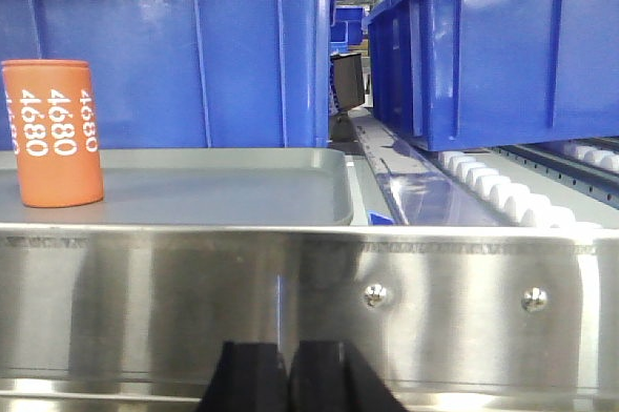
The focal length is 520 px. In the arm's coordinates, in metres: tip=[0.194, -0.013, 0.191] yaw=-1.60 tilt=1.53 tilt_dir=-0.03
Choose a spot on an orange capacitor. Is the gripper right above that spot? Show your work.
Orange capacitor: at (52, 130)
Going straight down, the gripper lands at: (282, 364)
Gap right in the image ≈ -0.124 m
Gap up in the image ≈ 0.190 m
Image right, in the arm's axes = (cos(yaw), sin(yaw)) = (cos(-1.60), sin(-1.60)) = (-0.029, -1.000)
Image up, in the arm's axes = (-sin(yaw), cos(yaw)) = (1.000, -0.029)
Move = gap right × image right + gap up × image up = -0.124 × (-0.029, -1.000) + 0.190 × (1.000, -0.029) = (0.194, 0.118) m
New position = tip + move = (0.194, -0.013) + (0.194, 0.118) = (0.388, 0.105) m
Length of the move = √(0.194² + 0.118²) = 0.227 m
Lined up (within 0.02 m)? 0.227 ≥ 0.02, so no
